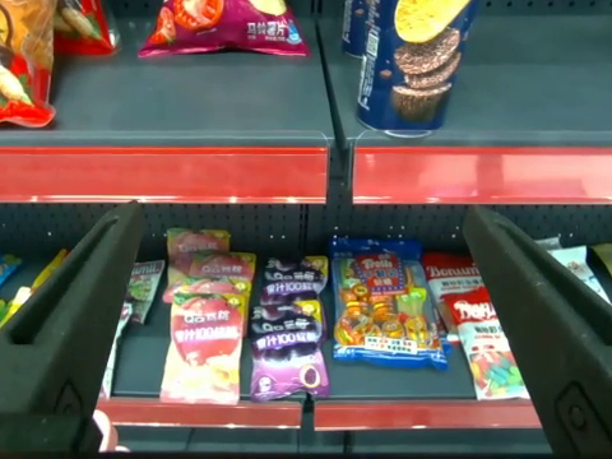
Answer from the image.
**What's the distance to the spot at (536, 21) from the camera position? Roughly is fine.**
52 centimeters.

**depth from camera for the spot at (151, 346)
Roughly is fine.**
60 centimeters.

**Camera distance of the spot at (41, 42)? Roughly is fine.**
33 centimeters.

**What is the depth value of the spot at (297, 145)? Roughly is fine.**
30 centimeters.

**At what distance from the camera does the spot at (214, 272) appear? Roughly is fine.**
69 centimeters.

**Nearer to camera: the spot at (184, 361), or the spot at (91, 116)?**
The spot at (91, 116).

